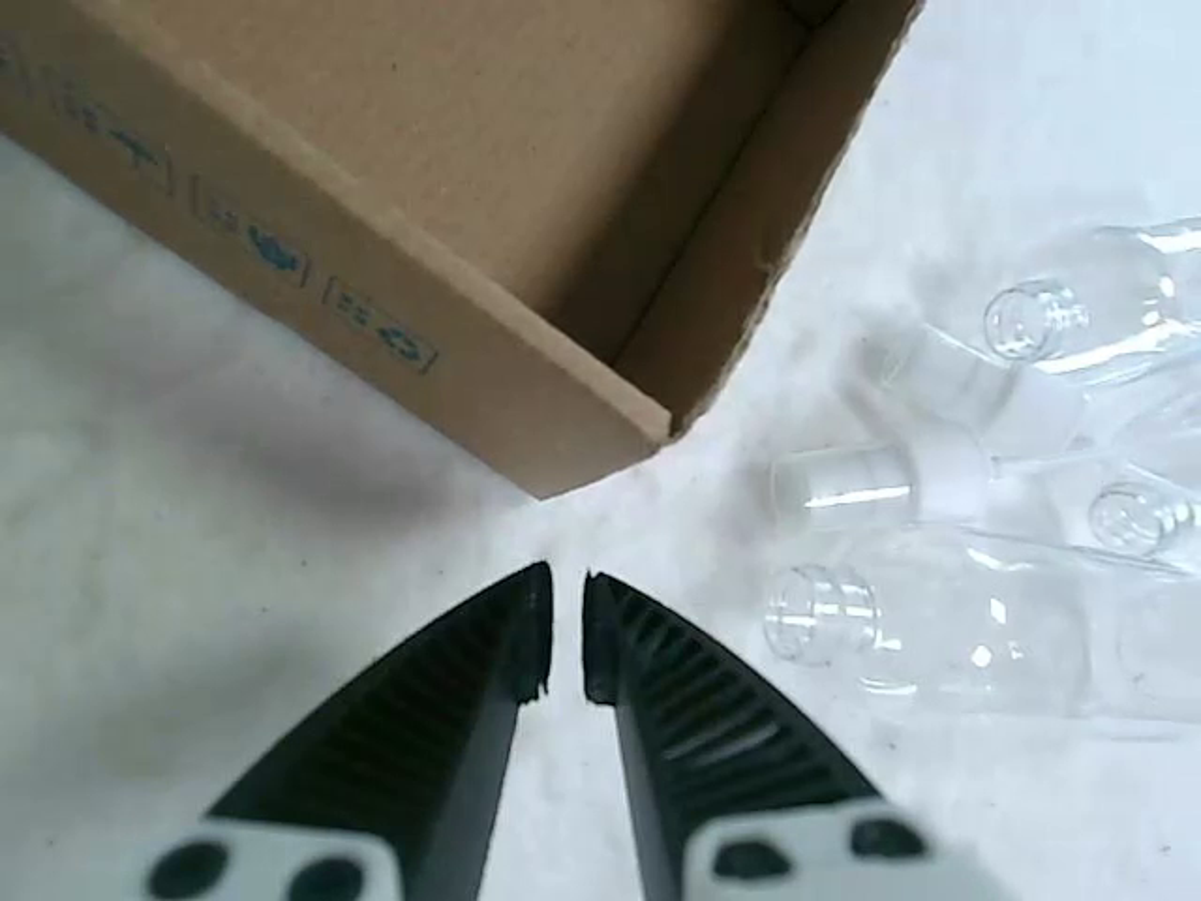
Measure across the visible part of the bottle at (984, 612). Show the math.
Physical size ≈ 4.5 cm
Edge pixels: (981, 713), (988, 535)
Size in pixels = √((988 − 981)² + (713 − 535)²) = 178 px
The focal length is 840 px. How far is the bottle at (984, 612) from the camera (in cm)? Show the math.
Distance from the camera = focal length × physical size ÷ size in pixels = 840 × 4.5 ÷ 178 = 21.2 cm
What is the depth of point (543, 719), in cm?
17.4
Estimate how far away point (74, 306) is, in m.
0.156
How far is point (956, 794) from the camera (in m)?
0.206
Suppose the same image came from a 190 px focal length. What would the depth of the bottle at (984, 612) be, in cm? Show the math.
Distance from the camera = focal length × physical size ÷ size in pixels = 190 × 4.5 ÷ 178 = 4.8 cm
